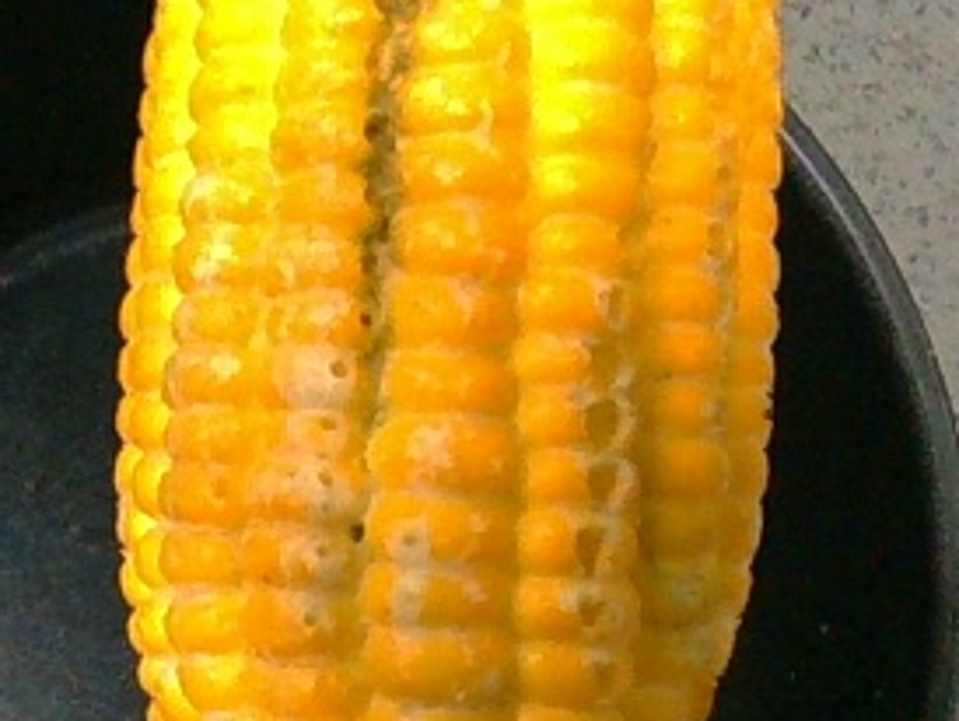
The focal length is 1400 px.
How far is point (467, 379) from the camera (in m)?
0.084
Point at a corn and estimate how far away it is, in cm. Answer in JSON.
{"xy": [456, 267], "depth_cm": 8.5}
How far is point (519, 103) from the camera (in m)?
0.085
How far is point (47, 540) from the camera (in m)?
0.238
